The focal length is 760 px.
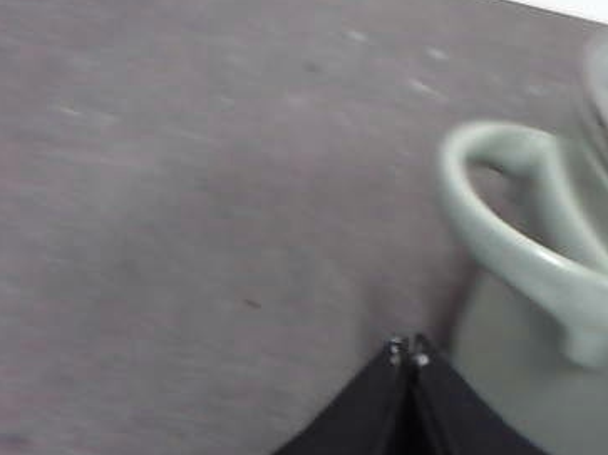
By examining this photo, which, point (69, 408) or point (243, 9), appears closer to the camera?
point (69, 408)

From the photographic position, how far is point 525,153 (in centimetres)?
20.9

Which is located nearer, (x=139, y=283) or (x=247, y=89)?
(x=139, y=283)

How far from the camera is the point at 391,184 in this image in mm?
412

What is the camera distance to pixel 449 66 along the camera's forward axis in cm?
56.9

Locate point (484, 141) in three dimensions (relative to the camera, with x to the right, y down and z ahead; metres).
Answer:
(0.049, -0.024, 0.204)

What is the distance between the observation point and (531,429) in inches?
7.90

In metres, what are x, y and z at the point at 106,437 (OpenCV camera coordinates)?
(-0.062, 0.067, 0.255)

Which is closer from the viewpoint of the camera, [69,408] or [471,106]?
[69,408]

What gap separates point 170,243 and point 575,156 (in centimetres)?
19.8

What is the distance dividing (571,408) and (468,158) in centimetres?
6.9

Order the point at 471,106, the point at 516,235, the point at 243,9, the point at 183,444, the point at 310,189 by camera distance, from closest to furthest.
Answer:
the point at 516,235 < the point at 183,444 < the point at 310,189 < the point at 471,106 < the point at 243,9

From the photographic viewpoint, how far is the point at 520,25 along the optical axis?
0.683m

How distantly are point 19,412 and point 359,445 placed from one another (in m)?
0.194

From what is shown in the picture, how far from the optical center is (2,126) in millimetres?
389

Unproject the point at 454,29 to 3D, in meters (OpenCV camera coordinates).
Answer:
(0.129, -0.171, 0.639)

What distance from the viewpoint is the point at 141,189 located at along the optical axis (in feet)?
1.201

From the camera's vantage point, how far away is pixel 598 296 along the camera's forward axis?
0.158 meters

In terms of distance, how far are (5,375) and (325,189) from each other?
179mm

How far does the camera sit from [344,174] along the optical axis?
1.349 feet

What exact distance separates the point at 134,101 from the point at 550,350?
1.005ft

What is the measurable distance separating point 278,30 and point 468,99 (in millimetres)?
146

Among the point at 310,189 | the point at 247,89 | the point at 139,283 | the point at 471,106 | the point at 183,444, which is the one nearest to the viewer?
the point at 183,444
